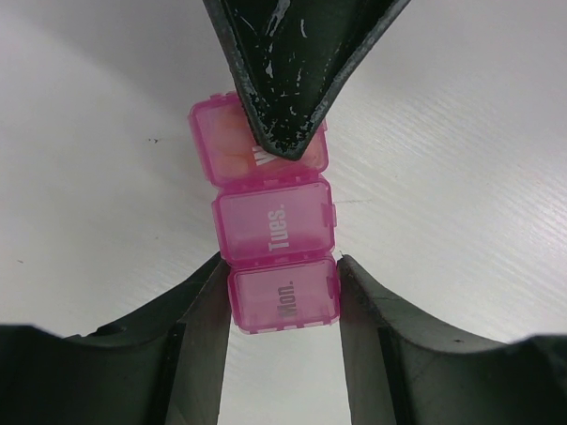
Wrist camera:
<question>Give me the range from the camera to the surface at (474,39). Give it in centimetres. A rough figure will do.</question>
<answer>Close to 17 cm.</answer>
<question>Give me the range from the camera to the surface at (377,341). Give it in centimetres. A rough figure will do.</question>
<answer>Close to 8 cm.</answer>
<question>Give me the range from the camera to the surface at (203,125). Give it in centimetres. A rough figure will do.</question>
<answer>Close to 11 cm.</answer>
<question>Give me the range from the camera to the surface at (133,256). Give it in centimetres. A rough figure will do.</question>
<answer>Close to 18 cm.</answer>
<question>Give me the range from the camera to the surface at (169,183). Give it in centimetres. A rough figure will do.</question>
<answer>Close to 17 cm.</answer>
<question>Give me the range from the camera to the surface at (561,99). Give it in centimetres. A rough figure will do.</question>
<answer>Close to 19 cm.</answer>
